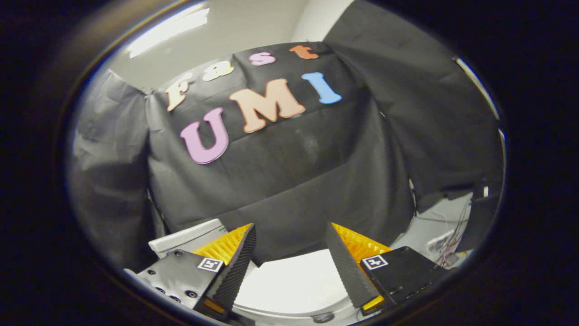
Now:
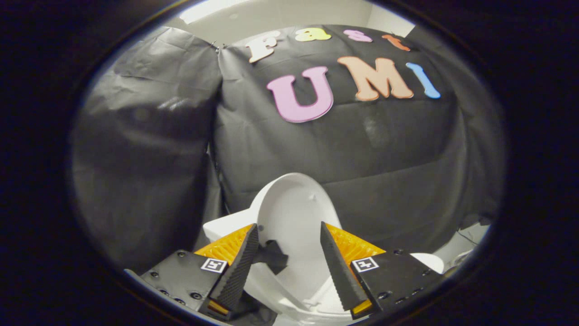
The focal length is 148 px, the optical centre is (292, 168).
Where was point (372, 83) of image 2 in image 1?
[259, 112]
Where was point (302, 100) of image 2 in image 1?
[206, 144]
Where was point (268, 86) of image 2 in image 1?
[181, 134]
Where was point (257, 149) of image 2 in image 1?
[182, 190]
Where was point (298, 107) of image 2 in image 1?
[204, 150]
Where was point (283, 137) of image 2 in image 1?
[197, 177]
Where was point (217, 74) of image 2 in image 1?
[145, 126]
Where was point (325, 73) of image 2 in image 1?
[220, 113]
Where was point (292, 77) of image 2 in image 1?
[197, 123]
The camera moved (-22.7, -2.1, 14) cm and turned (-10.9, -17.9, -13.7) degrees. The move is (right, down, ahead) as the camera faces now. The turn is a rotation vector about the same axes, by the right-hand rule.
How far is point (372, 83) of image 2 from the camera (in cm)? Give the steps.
Match in image 1: (259, 112)
Lens distortion: too large to triangulate
Depth by eye ≈ 50.4 cm
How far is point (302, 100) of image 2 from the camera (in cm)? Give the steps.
Match in image 1: (206, 144)
Lens distortion: too large to triangulate
Depth by eye ≈ 62.2 cm
